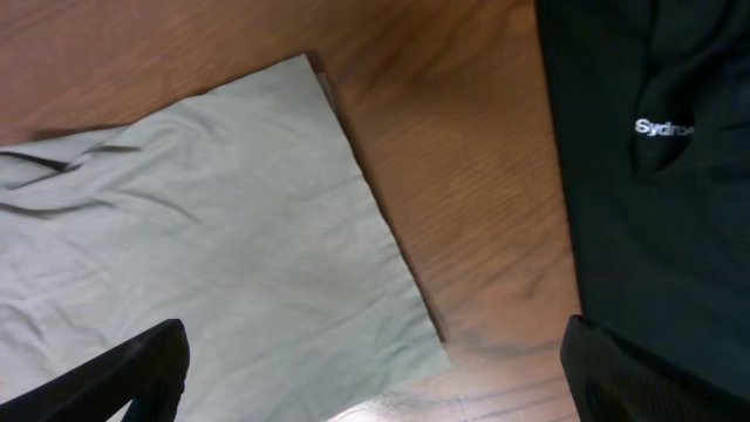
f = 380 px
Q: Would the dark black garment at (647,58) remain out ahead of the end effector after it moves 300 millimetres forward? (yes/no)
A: no
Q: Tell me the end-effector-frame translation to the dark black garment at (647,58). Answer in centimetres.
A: right by 18.7 centimetres, up by 5.9 centimetres, forward by 20.6 centimetres
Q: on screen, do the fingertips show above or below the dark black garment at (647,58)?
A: below
